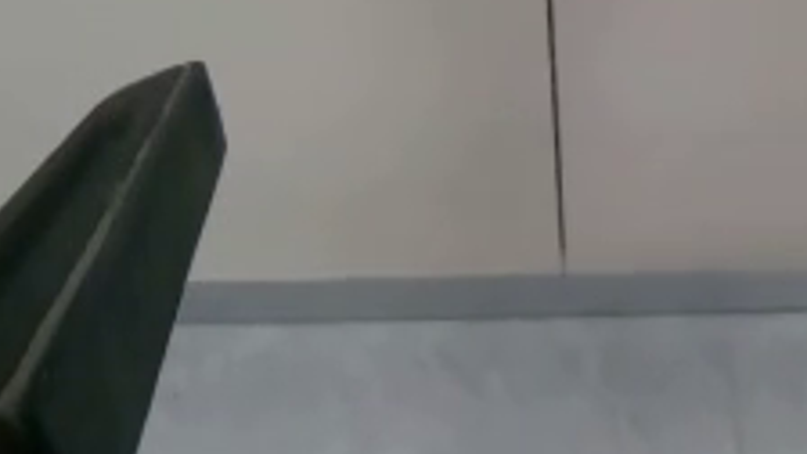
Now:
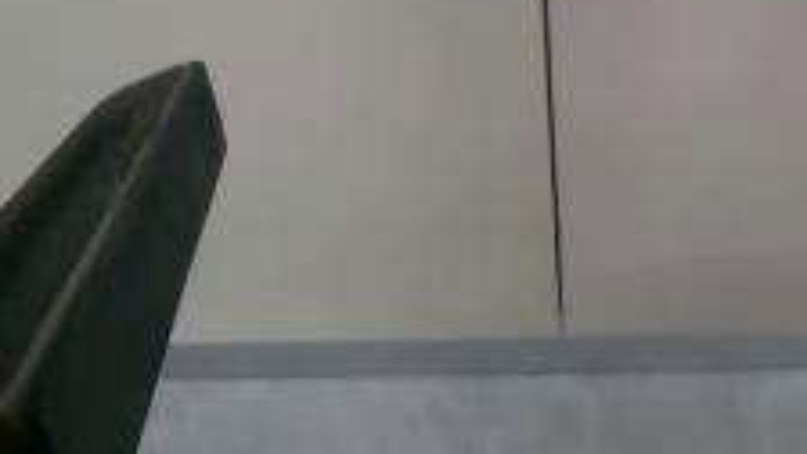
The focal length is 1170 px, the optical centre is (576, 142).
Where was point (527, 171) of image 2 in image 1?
[531, 110]
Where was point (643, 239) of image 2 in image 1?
[639, 177]
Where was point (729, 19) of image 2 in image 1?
out of view
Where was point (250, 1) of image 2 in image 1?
out of view
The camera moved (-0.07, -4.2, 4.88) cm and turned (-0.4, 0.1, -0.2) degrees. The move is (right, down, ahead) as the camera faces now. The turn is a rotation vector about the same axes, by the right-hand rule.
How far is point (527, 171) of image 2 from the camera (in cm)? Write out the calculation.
Same point in image 1: (531, 110)
Lens distortion: small
With the camera's turn undone = (531, 110) rotated by (0.4, -0.1, 0.2) degrees = (529, 102)
Parallax in y = 102 − 171 = -69 px
Pixels from centre = 102 − 142 = -40 px
Depth = (focal length × move down − pixels from centre × move ahead) / parallax = (1170 × (-4.2) − (-40) × 4.88) / (-69) = (-4914 − (-195.2)) / (-69) = -4718.8 / (-69) = 68.4 cm
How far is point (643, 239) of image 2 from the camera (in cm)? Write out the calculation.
Same point in image 1: (639, 177)
Lens distortion: small
With the camera's turn undone = (639, 177) rotated by (0.4, -0.1, 0.2) degrees = (637, 169)
Parallax in y = 169 − 239 = -70 px
Pixels from centre = 169 − 142 = 27 px
Depth = (focal length × move down − pixels from centre × move ahead) / parallax = (1170 × (-4.2) − 27 × 4.88) / (-70) = (-4914 − 131.76) / (-70) = -5045.76 / (-70) = 72.1 cm
